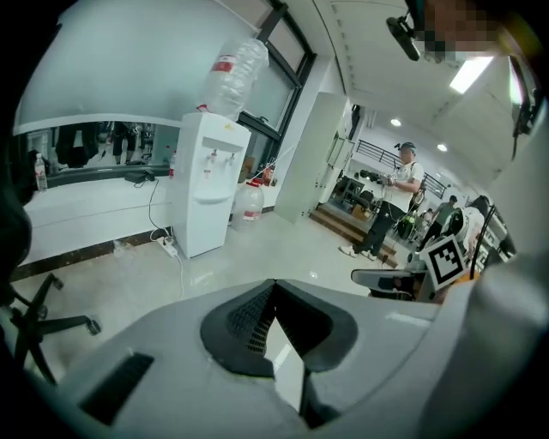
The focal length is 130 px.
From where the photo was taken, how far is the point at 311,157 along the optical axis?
1547 millimetres

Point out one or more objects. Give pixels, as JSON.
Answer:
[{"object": "person", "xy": [394, 205]}]

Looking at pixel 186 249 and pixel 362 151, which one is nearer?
pixel 186 249

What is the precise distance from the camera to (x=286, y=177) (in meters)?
1.774

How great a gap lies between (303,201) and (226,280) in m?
1.347

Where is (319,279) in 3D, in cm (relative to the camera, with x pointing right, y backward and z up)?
(37.9, -98.5, -53.7)

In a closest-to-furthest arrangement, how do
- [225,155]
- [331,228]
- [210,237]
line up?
[225,155] → [210,237] → [331,228]

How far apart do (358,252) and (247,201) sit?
1.652m

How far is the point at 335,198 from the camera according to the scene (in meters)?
3.730

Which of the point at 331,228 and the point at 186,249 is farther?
the point at 331,228

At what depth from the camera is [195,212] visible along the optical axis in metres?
0.629

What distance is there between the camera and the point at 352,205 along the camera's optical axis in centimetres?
282.4

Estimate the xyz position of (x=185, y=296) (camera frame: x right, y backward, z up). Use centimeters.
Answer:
(-46.6, -54.2, -42.6)

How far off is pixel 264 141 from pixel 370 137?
291.09 inches

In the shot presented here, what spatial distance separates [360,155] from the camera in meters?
6.135

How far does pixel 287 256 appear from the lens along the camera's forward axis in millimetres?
1142

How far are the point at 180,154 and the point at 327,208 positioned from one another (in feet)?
8.218

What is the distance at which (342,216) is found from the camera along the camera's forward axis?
7.800 feet
